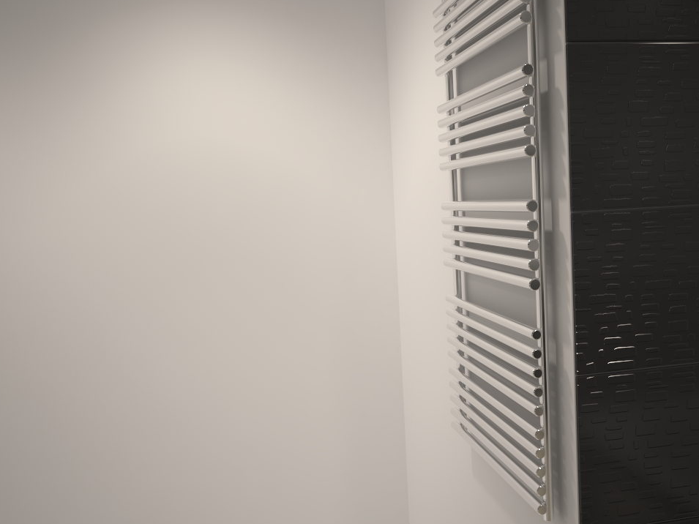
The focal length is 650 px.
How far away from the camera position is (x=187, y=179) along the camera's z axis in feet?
6.95

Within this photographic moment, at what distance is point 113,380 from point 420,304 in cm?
103

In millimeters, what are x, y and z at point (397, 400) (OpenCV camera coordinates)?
(171, 491, 2311)

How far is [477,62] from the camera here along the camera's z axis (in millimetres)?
1428

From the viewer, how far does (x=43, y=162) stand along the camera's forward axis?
203 centimetres

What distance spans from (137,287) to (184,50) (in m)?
0.78

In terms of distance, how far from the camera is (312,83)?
2163mm

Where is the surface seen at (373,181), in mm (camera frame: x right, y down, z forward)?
(83, -277, 2229)

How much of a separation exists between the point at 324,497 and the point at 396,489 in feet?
0.85

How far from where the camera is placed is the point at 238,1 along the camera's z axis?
6.88ft

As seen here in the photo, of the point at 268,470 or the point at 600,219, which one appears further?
the point at 268,470

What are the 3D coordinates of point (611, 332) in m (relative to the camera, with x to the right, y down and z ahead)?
(0.45, 0.12, 1.11)

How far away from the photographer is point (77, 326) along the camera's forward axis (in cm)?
210

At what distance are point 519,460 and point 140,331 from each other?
1.30m

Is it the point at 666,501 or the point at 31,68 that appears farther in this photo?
the point at 31,68

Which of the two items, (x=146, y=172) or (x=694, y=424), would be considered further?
(x=146, y=172)

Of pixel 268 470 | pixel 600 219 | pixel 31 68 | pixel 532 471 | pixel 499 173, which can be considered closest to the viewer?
pixel 600 219

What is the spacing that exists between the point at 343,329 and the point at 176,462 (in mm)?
709

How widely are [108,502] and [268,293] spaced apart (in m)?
0.86

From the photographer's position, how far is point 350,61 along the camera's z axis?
2.18 m

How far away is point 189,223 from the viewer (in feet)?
6.99

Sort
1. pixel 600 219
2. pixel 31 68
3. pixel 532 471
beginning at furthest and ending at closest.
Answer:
pixel 31 68
pixel 532 471
pixel 600 219

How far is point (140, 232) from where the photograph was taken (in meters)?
2.11
